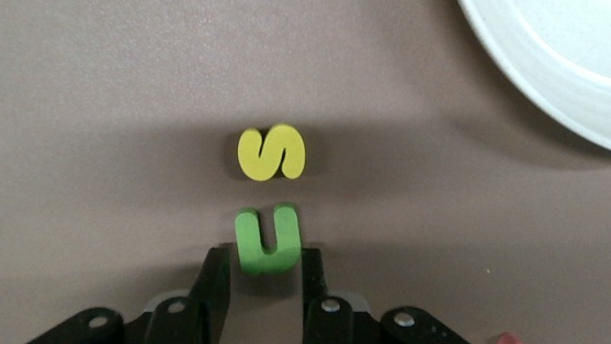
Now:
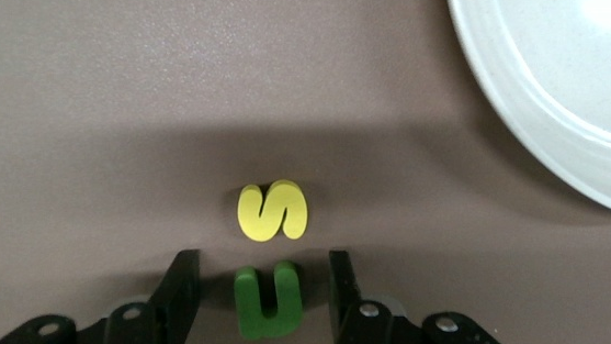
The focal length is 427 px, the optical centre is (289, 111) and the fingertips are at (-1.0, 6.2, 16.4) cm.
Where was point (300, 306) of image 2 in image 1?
[298, 244]
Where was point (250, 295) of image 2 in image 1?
[250, 232]
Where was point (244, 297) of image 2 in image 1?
[244, 234]
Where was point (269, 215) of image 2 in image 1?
[268, 156]
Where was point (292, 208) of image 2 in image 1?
[290, 148]
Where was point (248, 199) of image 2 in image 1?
[248, 140]
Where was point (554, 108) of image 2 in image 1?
[557, 63]
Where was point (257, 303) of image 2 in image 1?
[257, 241]
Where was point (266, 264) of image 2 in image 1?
[266, 202]
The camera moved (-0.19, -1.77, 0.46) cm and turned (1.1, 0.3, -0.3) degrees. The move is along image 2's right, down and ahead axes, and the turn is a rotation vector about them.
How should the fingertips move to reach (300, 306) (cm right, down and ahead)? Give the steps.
Match in image 1: (298, 244)
Lens distortion: small
Corrected for the turn = (298, 244) rotated by (-1.1, -0.3, 0.3) degrees = (295, 253)
Disparity in y = 253 - 306 = -53 px
Pixels from centre = 253 - 111 = 142 px
Depth = (focal length * move down - pixels from centre * move ahead) / disparity = (427 * (-1.77) - 142 * 0.46) / (-53) = (-755.79 - 65.32) / (-53) = -821.11 / (-53) = 15.5 cm
Right of the camera = (x - centre x) * depth / focal length = (300 - 289) * 15.5 / 427 = 0.4 cm
Down from the camera = (y - centre y) * depth / focal length = (306 - 111) * 15.5 / 427 = 7.1 cm
From the fingertips = (right, down, depth) - fingertips = (0.4, 7.1, 15.5) - (-1.0, 6.2, 16.4) = (1.4, 0.9, -0.9) cm
Between the fingers? yes
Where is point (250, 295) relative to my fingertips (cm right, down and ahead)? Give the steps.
Match in image 1: (250, 232)
Lens distortion: small
Corrected for the turn = (250, 232) rotated by (-1.1, -0.3, 0.3) degrees = (247, 241)
Disparity in y = 241 - 295 = -54 px
Pixels from centre = 241 - 111 = 130 px
Depth = (focal length * move down - pixels from centre * move ahead) / disparity = (427 * (-1.77) - 130 * 0.46) / (-54) = (-755.79 - 59.8) / (-54) = -815.59 / (-54) = 15.1 cm
Right of the camera = (x - centre x) * depth / focal length = (250 - 289) * 15.1 / 427 = -1.4 cm
Down from the camera = (y - centre y) * depth / focal length = (295 - 111) * 15.1 / 427 = 6.5 cm
From the fingertips = (right, down, depth) - fingertips = (-1.4, 6.5, 15.1) - (-1.0, 6.2, 16.4) = (-0.4, 0.3, -1.3) cm
Between the fingers? yes
